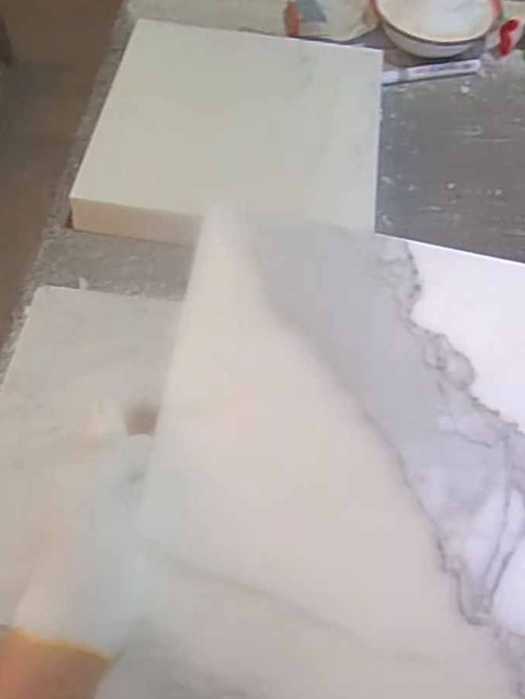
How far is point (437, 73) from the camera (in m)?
0.781
